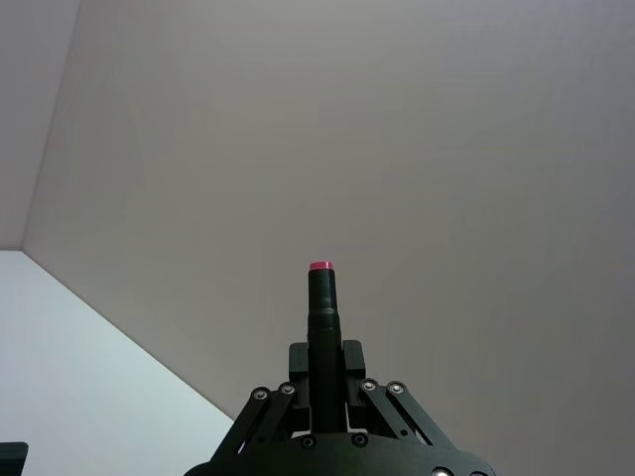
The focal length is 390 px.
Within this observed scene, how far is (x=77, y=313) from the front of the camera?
0.553 metres

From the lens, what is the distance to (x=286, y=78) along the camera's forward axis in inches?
17.35

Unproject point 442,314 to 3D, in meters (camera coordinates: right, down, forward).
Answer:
(0.114, 0.069, 0.350)

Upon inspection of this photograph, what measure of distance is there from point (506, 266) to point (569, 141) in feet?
0.362

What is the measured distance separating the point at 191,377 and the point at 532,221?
42.0cm

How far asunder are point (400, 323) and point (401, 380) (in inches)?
2.07

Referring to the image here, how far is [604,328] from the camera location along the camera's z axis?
0.290 meters

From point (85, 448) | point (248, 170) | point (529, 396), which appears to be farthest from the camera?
point (248, 170)

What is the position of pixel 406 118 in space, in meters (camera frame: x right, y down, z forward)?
(0.088, -0.115, 0.375)

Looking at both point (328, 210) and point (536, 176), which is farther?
point (328, 210)

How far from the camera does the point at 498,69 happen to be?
33.5 centimetres

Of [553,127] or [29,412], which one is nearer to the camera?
[553,127]

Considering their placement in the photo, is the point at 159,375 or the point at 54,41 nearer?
the point at 159,375

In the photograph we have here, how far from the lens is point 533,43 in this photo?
32.3 centimetres

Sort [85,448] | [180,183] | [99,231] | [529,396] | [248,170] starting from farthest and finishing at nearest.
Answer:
[99,231]
[180,183]
[248,170]
[85,448]
[529,396]

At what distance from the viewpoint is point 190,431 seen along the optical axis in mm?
411

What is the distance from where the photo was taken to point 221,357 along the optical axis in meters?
0.472

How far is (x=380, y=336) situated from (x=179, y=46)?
1.495 feet

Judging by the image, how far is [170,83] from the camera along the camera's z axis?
0.528 meters

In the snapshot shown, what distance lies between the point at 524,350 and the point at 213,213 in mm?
362

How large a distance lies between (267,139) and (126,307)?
0.320 meters

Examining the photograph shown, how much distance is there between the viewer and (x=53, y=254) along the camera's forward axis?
653 millimetres

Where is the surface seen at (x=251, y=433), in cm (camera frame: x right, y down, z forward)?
(-2.1, 6.3, 12.6)
